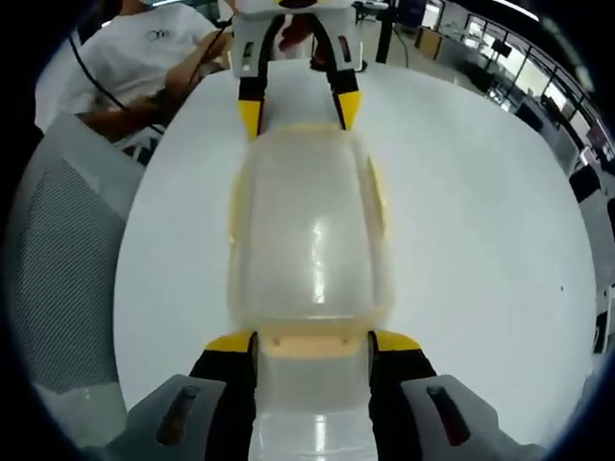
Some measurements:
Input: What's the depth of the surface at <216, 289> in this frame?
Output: 13.4 centimeters
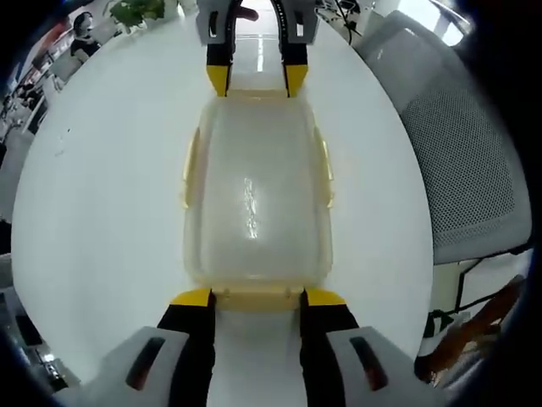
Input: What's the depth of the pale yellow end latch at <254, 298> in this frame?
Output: 10.8 centimeters
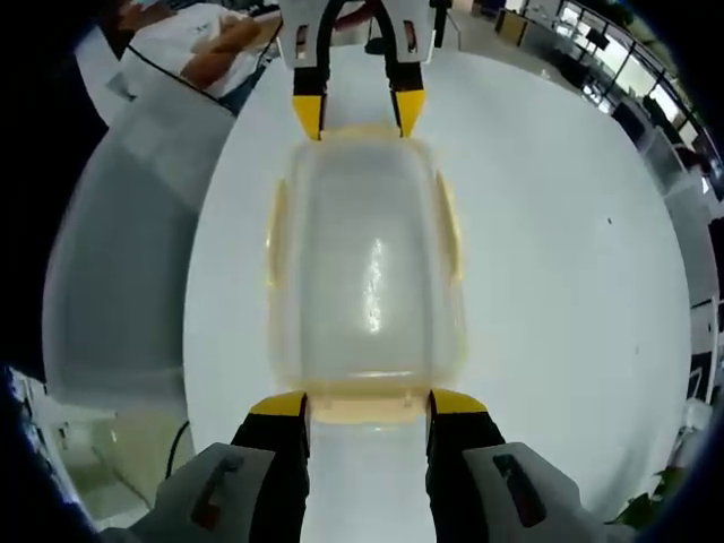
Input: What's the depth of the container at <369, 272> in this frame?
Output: 17.3 centimeters
